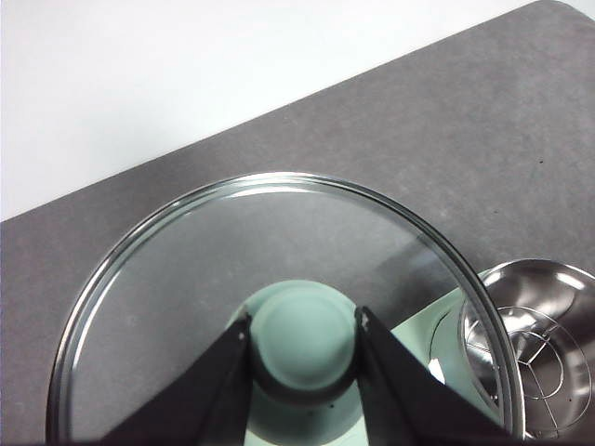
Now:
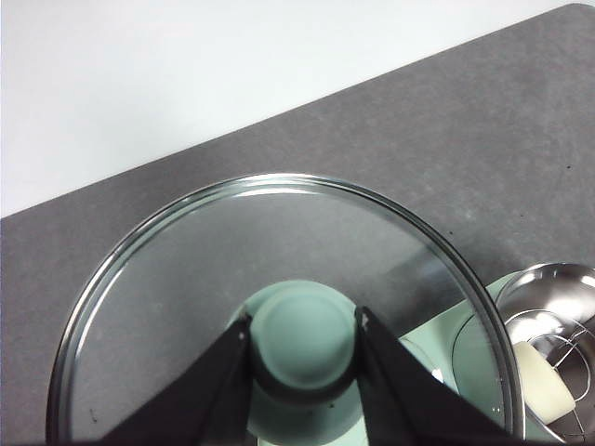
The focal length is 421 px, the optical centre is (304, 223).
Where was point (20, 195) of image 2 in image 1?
out of view
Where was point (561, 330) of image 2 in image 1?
[534, 326]
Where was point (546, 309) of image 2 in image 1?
[519, 306]
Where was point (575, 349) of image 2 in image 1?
[548, 345]
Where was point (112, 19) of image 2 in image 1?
[73, 30]
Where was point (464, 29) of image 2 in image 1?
[435, 28]
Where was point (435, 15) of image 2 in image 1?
[405, 15]
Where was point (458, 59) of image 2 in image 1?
[430, 59]
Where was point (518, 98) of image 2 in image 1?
[490, 95]
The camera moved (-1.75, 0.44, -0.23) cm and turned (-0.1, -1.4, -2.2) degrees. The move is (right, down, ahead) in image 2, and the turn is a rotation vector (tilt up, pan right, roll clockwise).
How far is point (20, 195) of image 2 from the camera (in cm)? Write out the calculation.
Same point in image 1: out of view, so can't triangulate
Depth by eye ≈ 51.8 cm
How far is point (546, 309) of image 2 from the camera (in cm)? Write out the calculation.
Same point in image 1: (519, 306)
Lens distortion: small
With the camera's turn undone = (519, 306) rotated by (0.1, 1.4, 2.2) degrees = (529, 315)
Shift in x = 529 - 546 = -17 px
Pixels from centre = 529 - 304 = 225 px
Depth = (focal length * move right - pixels from centre * move ahead) / shift = (421 * (-1.75) - 225 * (-0.23)) / (-17) = (-736.75 - (-51.75)) / (-17) = -685 / (-17) = 40.3 cm
